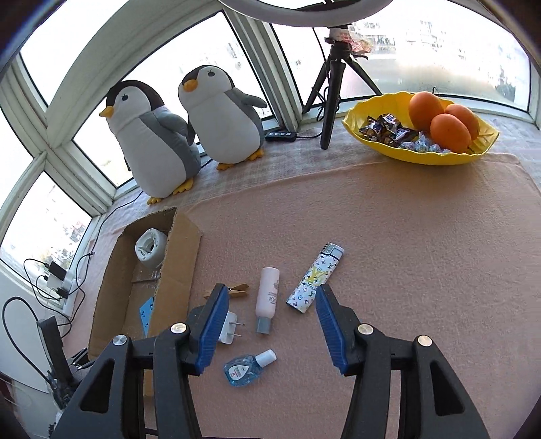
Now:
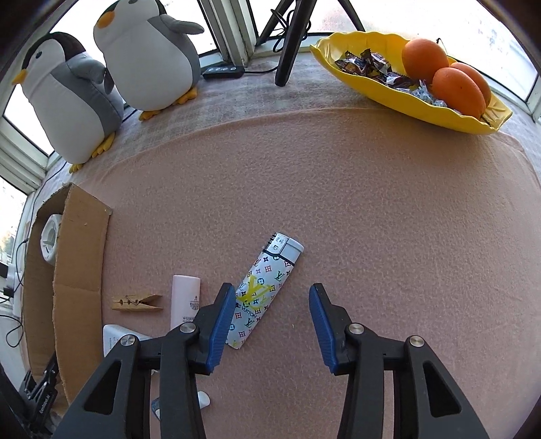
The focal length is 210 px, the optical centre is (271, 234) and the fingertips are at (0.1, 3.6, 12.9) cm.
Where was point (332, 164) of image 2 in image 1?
[360, 203]
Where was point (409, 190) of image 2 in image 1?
[411, 213]
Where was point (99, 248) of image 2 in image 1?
[193, 257]
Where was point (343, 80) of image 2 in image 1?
[364, 143]
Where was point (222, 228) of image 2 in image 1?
[294, 243]
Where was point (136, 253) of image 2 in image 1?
[227, 261]
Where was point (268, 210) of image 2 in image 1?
[322, 231]
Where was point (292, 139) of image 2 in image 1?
[335, 188]
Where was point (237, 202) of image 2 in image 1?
[303, 227]
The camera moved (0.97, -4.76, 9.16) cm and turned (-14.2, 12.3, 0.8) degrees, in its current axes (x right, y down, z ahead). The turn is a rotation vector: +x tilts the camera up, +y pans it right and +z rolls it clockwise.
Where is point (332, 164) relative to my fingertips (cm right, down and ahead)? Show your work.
Same point in image 1: (360, 203)
Lens distortion: too large to triangulate
Depth by eye ≈ 15.9 cm
Right of the camera ≈ 4.9 cm
Down from the camera ≈ -5.7 cm
From the fingertips = (right, down, depth) - fingertips = (4.9, -5.7, 15.9) - (0.1, 3.6, 12.9) = (4.8, -9.3, 3.0) cm
Between the fingers? no
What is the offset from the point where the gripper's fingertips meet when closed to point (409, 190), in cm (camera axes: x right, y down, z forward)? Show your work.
Same point in image 1: (411, 213)
Lens distortion: too large to triangulate
Depth by eye ≈ 14.0 cm
Right of the camera ≈ 11.2 cm
Down from the camera ≈ -3.6 cm
From the fingertips = (right, down, depth) - fingertips = (11.2, -3.6, 14.0) - (0.1, 3.6, 12.9) = (11.1, -7.2, 1.1) cm
Between the fingers? no
